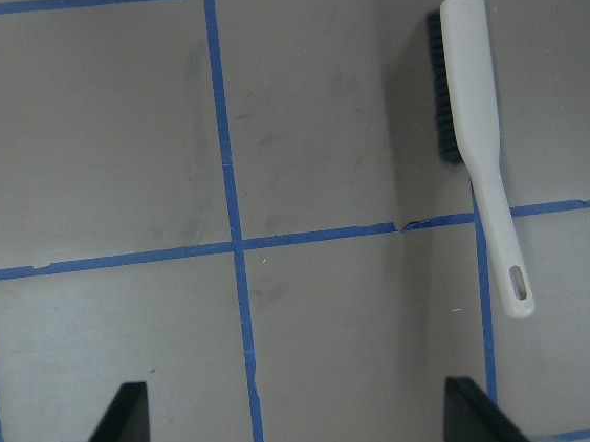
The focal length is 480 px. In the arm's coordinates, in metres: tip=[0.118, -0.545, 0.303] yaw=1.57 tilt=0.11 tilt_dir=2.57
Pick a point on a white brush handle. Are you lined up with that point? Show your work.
White brush handle: at (468, 63)
Spot straight below the gripper: (252, 276)
Offset right in the picture: about 0.189 m
Offset up in the picture: about 0.188 m
Picture right, in the arm's axes = (cos(yaw), sin(yaw)) = (cos(1.57), sin(1.57)) = (0.001, 1.000)
Picture up, in the arm's axes = (-sin(yaw), cos(yaw)) = (-1.000, 0.001)
Move = offset right * picture right + offset up * picture up = 0.189 * (0.001, 1.000) + 0.188 * (-1.000, 0.001) = (-0.188, 0.189) m
Target = tip + move = (0.118, -0.545) + (-0.188, 0.189) = (-0.070, -0.356) m
Length of the move = sqrt((-0.188)^2 + 0.189^2) = 0.267 m
Lined up (within 0.02 m)? 0.267 >= 0.02, so no
